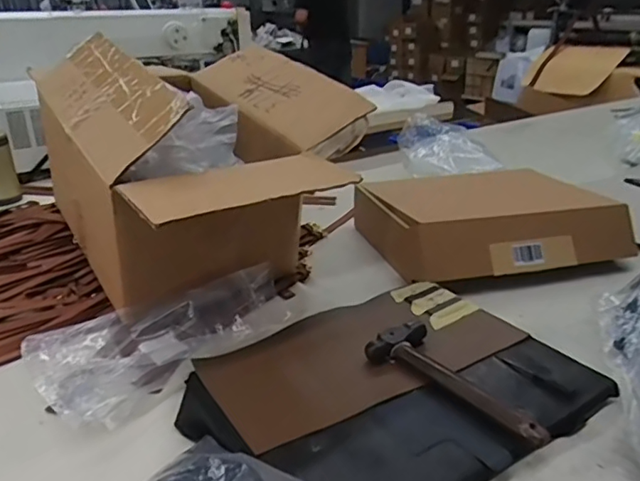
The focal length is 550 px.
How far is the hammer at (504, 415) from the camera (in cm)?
54.6
